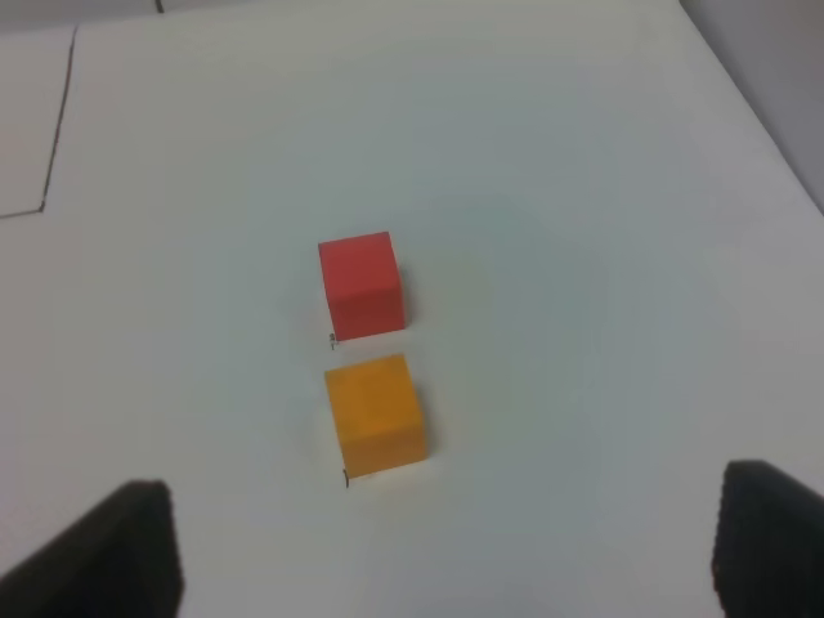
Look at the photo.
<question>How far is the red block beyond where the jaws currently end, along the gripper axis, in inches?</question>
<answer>11.6 inches.</answer>
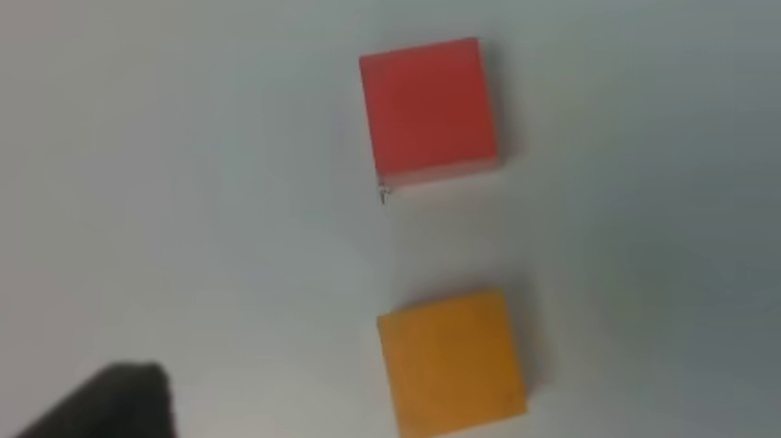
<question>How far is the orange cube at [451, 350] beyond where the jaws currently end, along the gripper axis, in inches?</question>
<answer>7.8 inches.</answer>
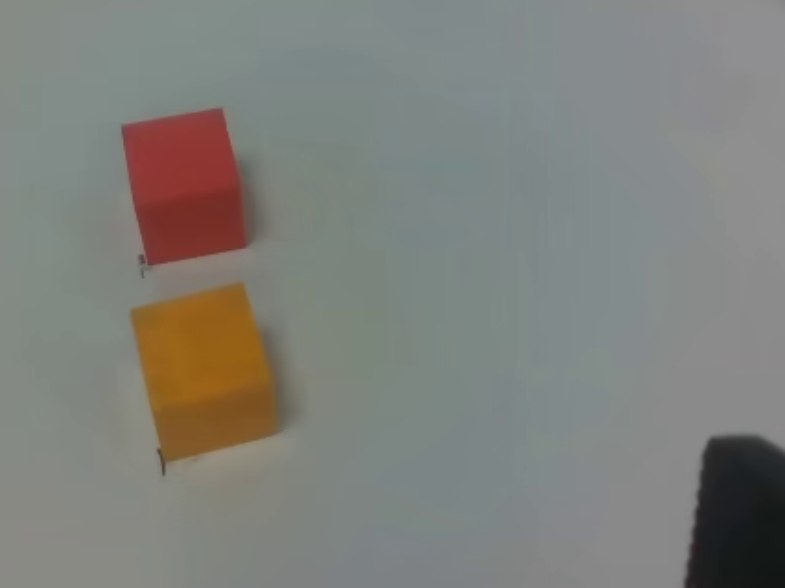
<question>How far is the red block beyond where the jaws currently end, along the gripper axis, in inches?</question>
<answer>11.9 inches.</answer>
